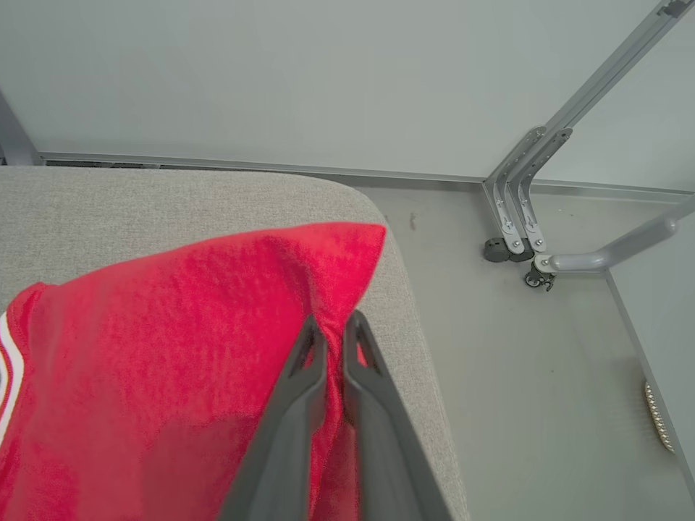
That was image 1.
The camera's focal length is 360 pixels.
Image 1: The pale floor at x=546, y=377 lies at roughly 75.2 cm from the camera.
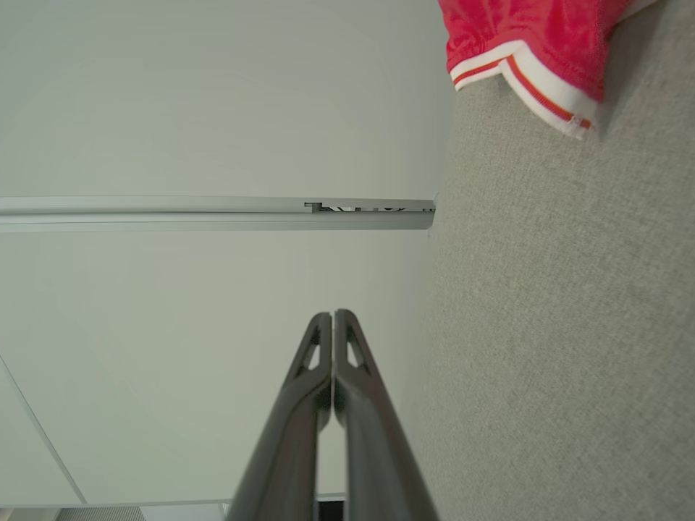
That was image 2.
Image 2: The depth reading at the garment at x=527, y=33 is 18.7 cm.
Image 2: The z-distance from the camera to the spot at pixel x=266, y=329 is 66.5 cm.
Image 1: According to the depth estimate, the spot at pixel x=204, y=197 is 31.7 cm from the camera.
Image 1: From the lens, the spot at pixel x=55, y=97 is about 51.6 cm away.
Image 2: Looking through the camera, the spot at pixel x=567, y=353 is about 19.8 cm away.
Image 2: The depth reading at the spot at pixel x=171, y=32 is 48.7 cm.
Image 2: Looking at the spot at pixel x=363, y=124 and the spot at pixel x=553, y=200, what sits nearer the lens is the spot at pixel x=553, y=200.
